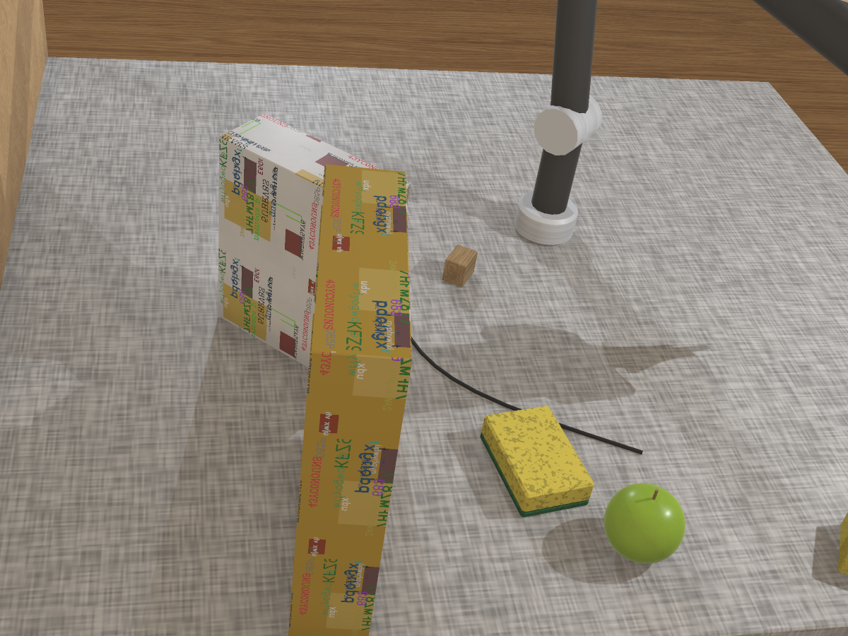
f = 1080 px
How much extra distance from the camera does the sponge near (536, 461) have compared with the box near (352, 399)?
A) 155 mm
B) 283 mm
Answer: B
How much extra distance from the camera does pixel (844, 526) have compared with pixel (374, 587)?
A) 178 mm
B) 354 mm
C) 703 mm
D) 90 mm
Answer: A
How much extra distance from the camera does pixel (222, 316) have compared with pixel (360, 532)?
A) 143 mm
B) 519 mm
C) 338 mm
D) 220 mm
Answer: C
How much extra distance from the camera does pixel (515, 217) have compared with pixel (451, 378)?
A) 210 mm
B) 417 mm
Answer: A
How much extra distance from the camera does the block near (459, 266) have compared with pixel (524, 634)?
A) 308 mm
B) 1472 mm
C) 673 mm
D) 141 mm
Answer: A
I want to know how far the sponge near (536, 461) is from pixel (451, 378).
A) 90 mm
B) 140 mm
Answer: B
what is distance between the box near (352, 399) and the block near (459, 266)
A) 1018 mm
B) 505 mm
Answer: B
